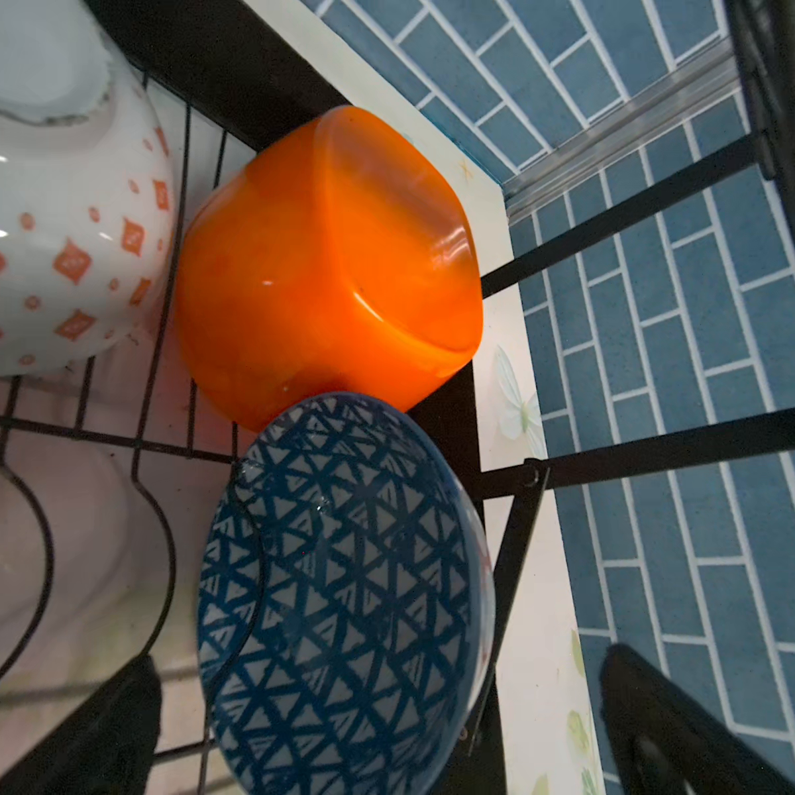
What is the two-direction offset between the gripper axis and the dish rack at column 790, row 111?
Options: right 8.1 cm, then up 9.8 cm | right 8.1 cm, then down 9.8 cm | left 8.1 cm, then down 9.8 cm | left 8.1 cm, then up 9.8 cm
right 8.1 cm, then up 9.8 cm
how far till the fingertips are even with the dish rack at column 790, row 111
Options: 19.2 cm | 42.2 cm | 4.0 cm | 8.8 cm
4.0 cm
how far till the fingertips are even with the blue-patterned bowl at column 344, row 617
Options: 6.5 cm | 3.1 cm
6.5 cm
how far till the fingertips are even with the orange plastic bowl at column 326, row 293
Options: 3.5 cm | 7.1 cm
7.1 cm
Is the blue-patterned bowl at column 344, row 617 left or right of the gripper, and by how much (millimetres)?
Left 11 mm.
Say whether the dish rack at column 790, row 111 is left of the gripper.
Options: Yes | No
No
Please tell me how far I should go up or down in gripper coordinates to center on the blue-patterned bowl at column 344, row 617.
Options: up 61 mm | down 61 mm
down 61 mm
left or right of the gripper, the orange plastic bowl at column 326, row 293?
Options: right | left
left
